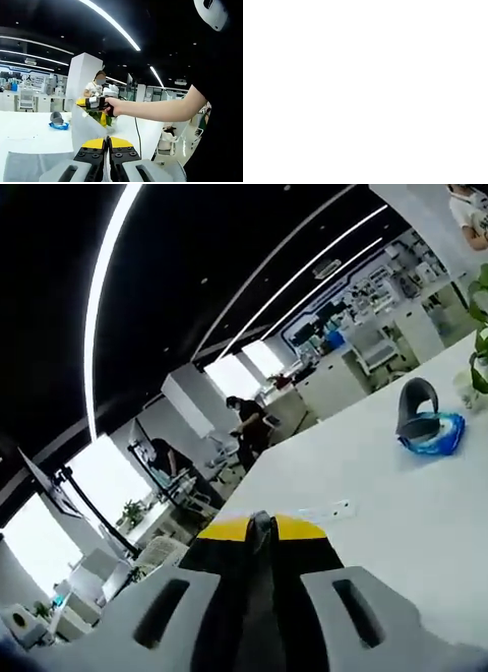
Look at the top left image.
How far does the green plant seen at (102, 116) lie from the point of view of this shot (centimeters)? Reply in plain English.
The green plant seen at (102, 116) is at a depth of 71.6 cm.

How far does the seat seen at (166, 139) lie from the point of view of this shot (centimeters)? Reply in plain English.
The seat seen at (166, 139) is at a depth of 87.0 cm.

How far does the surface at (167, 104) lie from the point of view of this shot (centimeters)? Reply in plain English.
The surface at (167, 104) is at a depth of 29.4 cm.

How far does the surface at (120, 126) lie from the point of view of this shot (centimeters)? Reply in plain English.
The surface at (120, 126) is at a depth of 99.9 cm.

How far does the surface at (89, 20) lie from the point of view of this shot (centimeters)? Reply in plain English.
The surface at (89, 20) is at a depth of 180.3 cm.

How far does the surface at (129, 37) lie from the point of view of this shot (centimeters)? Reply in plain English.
The surface at (129, 37) is at a depth of 202.3 cm.

